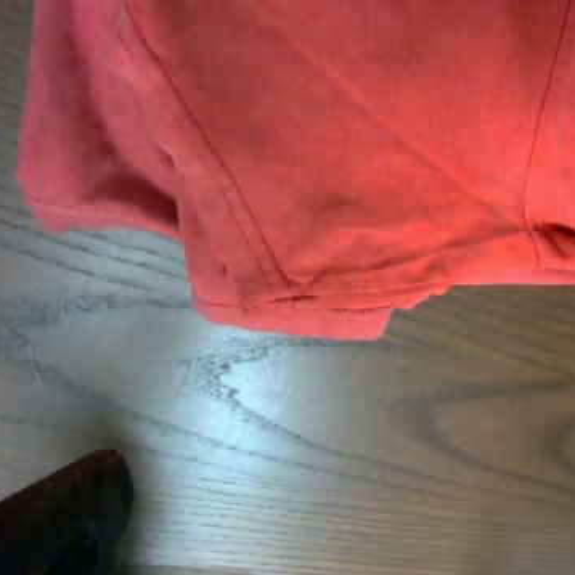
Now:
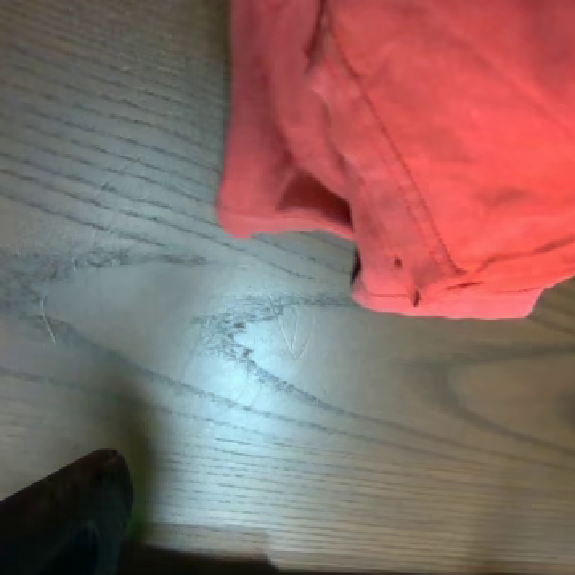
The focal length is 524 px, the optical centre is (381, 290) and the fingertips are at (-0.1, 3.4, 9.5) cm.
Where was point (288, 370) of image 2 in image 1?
[273, 409]
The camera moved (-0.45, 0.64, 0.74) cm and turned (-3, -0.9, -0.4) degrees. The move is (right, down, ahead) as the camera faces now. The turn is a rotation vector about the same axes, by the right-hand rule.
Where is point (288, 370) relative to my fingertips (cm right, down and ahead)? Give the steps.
In image 1: (273, 409)
Lens distortion: small
Without the rotation = (273, 409) rotated by (3, 0.9, 0.4) degrees = (282, 379)
Shift in y = 379 - 370 = 9 px, too small to triangulate
Depth by eye ~ 26.2 cm
Right of the camera = (x - centre x) * depth / focal length = (288 - 381) * 26.2 / 524 = -4.6 cm
Down from the camera = (y - centre y) * depth / focal length = (370 - 290) * 26.2 / 524 = 4.0 cm
Offset = (right, down, depth) - fingertips = (-4.6, 4.0, 26.2) - (-0.1, 3.4, 9.5) = (-4.5, 0.6, 16.7) cm
Between the fingers? no
